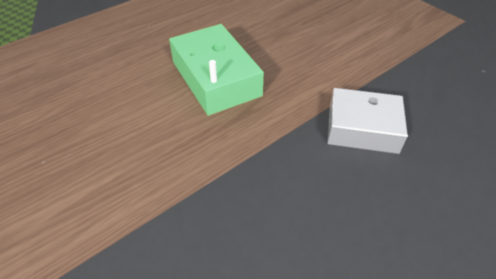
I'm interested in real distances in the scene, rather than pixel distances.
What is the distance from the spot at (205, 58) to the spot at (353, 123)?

16 cm

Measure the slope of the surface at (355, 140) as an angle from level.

90°

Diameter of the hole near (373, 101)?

1 cm

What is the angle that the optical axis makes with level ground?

49°

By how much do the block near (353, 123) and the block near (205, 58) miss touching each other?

7 cm

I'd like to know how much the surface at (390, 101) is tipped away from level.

0°

